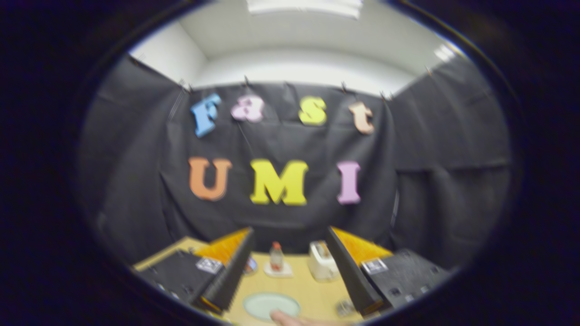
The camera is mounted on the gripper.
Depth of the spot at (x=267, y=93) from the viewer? 93cm
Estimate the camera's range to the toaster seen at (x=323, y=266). 44cm
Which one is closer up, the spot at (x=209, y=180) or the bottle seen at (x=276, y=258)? the bottle seen at (x=276, y=258)
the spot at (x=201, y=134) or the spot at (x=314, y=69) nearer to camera the spot at (x=201, y=134)
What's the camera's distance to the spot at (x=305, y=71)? 101cm
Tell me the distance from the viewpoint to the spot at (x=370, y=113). 96cm
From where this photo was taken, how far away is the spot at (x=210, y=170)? 84cm
